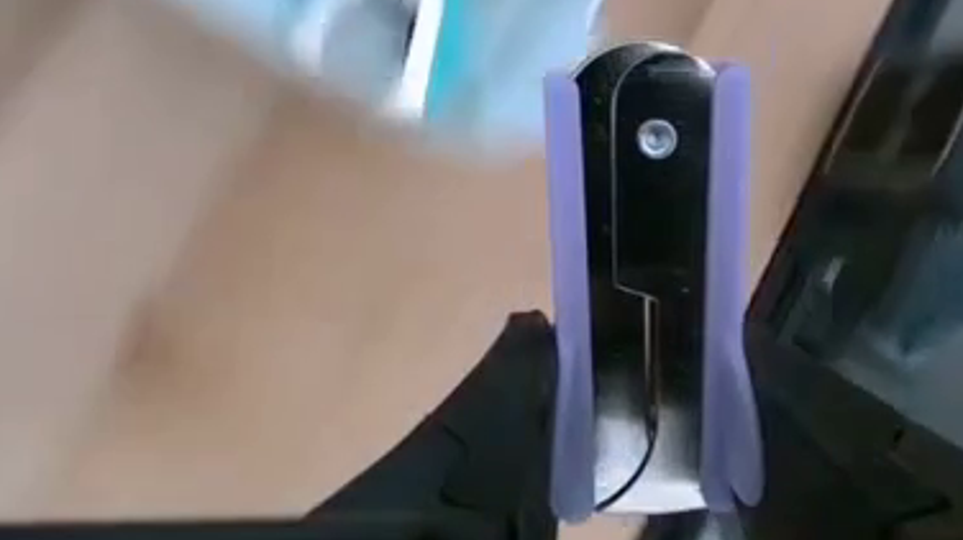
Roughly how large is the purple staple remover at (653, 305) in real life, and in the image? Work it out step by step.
Real size ~ 5.3 cm
Edge pixels: (650, 44), (657, 510)
Apparent size = sqrt((657 - 650)**2 + (510 - 44)**2) = 466 px
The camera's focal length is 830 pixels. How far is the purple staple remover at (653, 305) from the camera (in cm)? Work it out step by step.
Depth = focal length * real size / apparent size = 830 * 5.3 / 466 = 9.4 cm
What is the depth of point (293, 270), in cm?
19.5
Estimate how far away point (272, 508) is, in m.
0.197
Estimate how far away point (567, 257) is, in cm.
8.8
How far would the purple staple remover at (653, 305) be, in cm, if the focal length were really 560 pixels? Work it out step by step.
Depth = focal length * real size / apparent size = 560 * 5.3 / 466 = 6.4 cm
